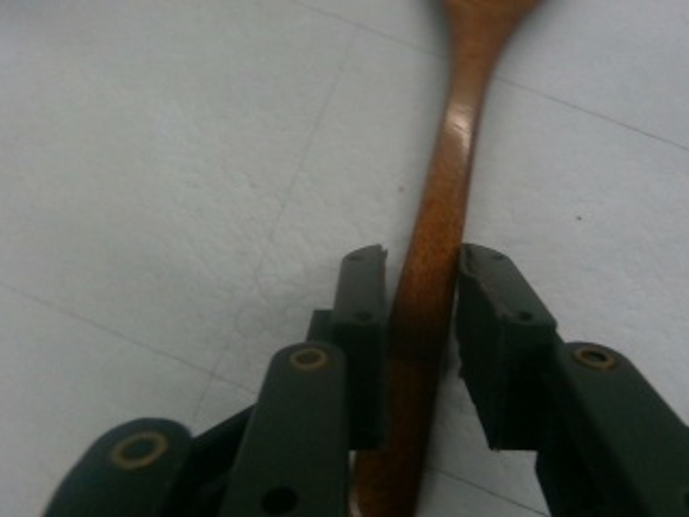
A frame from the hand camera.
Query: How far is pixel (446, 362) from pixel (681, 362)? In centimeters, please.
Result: 6.0 cm or so.
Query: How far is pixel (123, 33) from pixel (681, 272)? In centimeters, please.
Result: 14.9 cm or so.
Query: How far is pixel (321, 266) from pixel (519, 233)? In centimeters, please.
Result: 4.8 cm or so.
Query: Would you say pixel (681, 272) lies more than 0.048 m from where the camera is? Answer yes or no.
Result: yes
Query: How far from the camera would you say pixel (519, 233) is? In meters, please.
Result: Estimated at 0.109 m.
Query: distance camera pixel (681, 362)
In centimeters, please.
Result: I'd say 10.5 cm.
